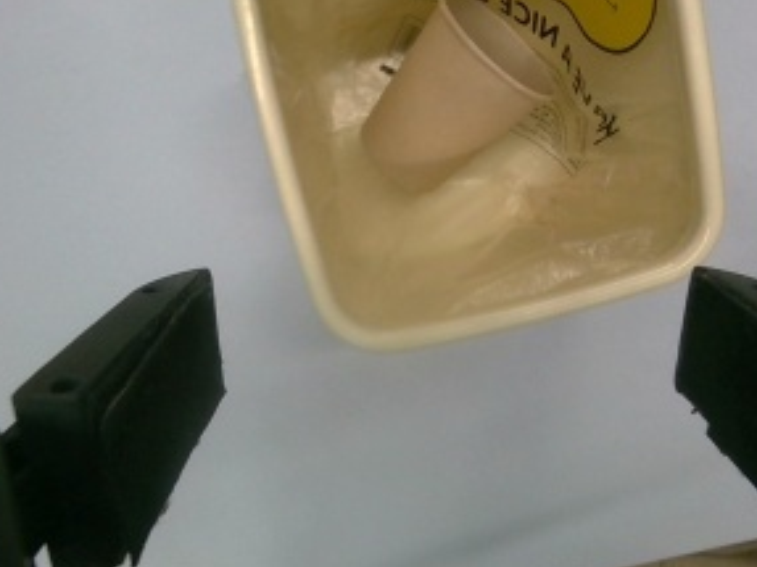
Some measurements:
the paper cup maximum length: 0.098 meters
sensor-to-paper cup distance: 0.249 meters
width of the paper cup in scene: 0.054 meters
